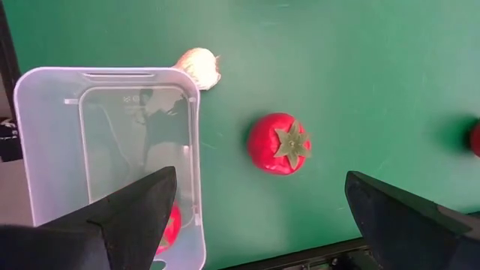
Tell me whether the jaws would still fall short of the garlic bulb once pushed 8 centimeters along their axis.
Yes.

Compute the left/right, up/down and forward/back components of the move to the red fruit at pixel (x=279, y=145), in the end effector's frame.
Right 2.8 centimeters, down 3.9 centimeters and forward 13.1 centimeters.

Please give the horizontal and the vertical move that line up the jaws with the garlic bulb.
Left 5.5 centimeters and up 3.9 centimeters.

